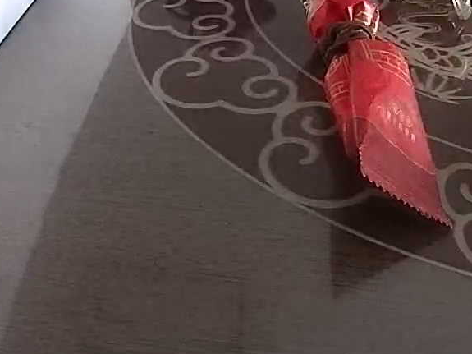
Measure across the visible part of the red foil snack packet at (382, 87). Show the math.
Real size ≈ 2.9 cm
Endpoints: (327, 102), (413, 79)
Size in the image = sqrt((413 - 327)^2 + (102 - 79)^2) = 89 px
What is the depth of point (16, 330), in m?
0.128
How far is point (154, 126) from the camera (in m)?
0.175
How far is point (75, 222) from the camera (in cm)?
15.0
